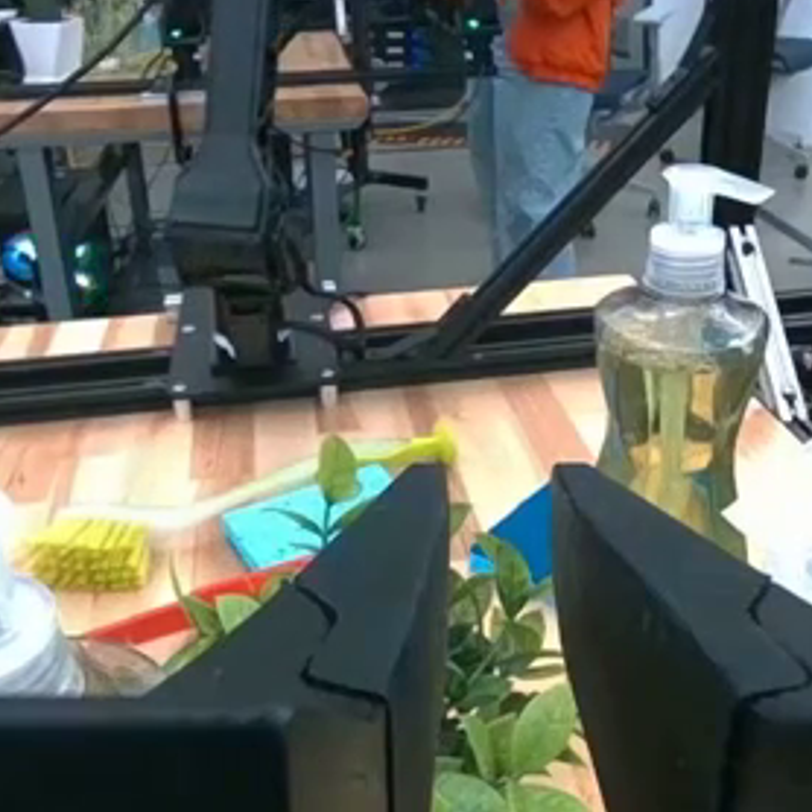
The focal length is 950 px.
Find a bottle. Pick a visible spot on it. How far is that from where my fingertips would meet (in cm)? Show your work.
Where the fingertips would meet: at (506, 513), depth ≈ 11.0 cm
Bottle: at (682, 337), depth ≈ 34.1 cm
Ahead = object depth − fingertip depth = 34.1 − 11.0 = 23.1 cm
Right of the fingertips ≈ 8.5 cm
Down from the fingertips ≈ -2.3 cm
Distance = √(ahead² + right² + down²) = √(23.1² + 8.5² + (-2.3)²) = 24.7 cm
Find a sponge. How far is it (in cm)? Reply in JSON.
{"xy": [83, 556], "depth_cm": 52.2}
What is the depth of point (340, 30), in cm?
234.9
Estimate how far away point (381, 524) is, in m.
0.087
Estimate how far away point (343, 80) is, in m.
1.956
